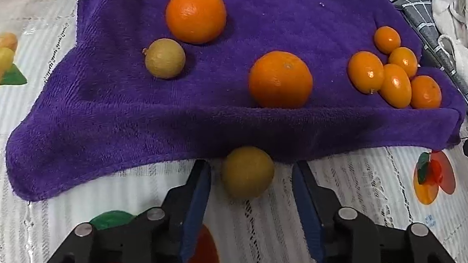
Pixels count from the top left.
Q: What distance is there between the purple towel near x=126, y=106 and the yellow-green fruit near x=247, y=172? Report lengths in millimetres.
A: 62mm.
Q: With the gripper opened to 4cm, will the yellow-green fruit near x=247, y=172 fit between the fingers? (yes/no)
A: Yes.
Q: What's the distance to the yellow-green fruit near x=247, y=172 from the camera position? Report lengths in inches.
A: 4.4in.
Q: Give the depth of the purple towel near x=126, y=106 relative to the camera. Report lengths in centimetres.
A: 9.5cm.
